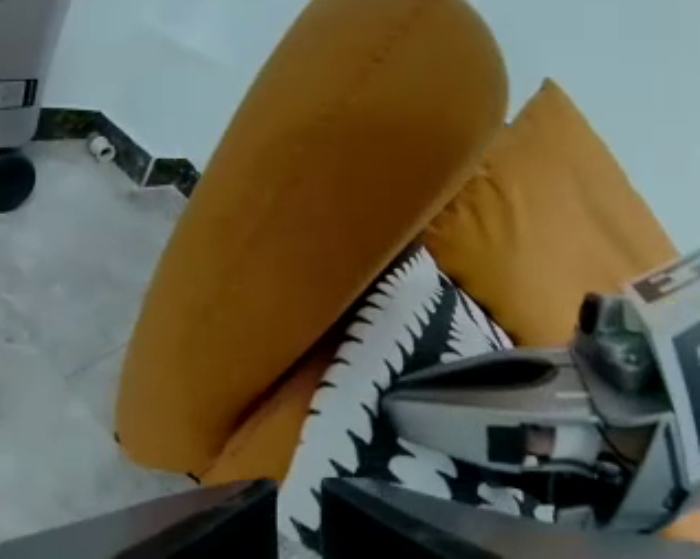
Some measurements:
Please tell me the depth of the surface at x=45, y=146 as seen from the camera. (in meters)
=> 0.63 m
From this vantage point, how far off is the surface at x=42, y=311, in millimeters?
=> 391 mm
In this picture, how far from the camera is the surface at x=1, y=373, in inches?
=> 11 in
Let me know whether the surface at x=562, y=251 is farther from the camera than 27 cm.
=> Yes
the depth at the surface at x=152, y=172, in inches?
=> 32 in
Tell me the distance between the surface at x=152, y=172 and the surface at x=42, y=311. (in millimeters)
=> 559 mm
